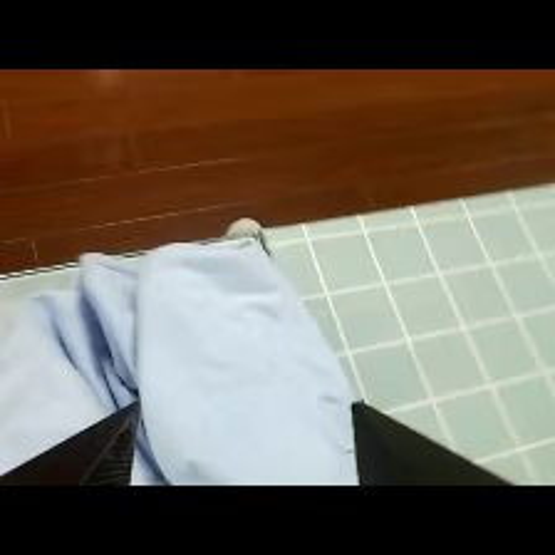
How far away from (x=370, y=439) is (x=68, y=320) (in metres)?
0.274

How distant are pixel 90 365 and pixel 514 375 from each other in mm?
329

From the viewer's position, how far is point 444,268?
491mm

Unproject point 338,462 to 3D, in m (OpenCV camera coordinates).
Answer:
(0.067, 0.105, 0.390)

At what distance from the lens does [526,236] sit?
52.2cm

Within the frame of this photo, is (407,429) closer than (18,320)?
Yes

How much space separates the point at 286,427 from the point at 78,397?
0.465 ft

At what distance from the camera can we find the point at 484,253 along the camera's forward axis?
50.5 centimetres

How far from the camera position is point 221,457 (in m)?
0.376

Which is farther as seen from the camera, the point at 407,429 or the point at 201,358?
the point at 201,358

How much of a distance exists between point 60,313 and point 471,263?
1.135 ft

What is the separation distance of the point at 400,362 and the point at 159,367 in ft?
0.618

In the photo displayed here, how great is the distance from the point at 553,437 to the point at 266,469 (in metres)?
0.230

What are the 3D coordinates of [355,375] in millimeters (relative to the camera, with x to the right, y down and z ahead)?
(88, 51, 433)

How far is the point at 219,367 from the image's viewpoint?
39.8 centimetres

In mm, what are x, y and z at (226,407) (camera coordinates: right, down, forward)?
(-10, 68, 391)

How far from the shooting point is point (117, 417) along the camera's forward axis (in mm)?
176

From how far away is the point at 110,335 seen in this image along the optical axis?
39.4 cm

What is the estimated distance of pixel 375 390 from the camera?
431mm

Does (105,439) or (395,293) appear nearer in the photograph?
(105,439)

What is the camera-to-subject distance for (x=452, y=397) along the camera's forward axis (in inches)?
17.31
